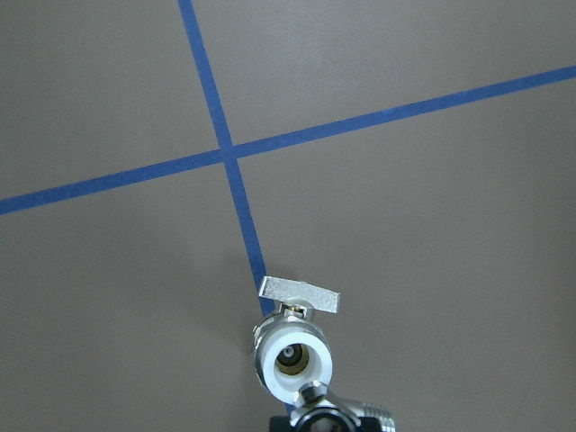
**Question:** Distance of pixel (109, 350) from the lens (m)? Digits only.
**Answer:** 0.279

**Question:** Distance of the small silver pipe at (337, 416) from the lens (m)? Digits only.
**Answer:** 0.145

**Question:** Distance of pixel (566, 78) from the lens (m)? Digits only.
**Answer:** 0.340

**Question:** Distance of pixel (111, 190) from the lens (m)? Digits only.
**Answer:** 0.292

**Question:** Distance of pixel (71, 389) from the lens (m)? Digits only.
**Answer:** 0.274

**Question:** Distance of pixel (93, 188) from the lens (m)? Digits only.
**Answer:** 0.291

